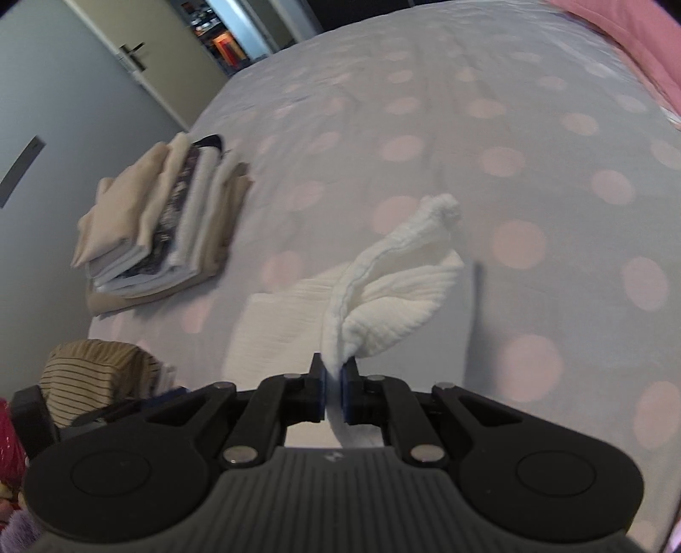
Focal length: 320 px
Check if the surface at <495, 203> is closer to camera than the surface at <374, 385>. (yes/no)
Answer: no
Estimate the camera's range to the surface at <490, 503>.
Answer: 4 cm
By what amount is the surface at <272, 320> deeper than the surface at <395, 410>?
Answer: 36 cm
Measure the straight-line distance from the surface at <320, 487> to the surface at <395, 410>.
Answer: 3 cm
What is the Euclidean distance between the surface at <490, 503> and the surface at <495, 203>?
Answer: 42 cm
